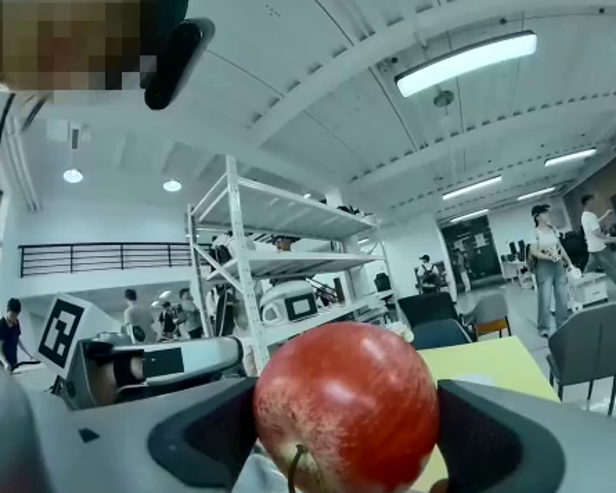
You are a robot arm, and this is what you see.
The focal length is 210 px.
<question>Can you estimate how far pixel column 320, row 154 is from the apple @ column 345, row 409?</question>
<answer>10.0 ft.</answer>
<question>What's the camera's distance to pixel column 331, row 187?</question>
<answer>10.2 ft.</answer>
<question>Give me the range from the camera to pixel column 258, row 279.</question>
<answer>5.8 ft.</answer>
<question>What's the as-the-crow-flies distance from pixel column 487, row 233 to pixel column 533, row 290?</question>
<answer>6.4 ft.</answer>
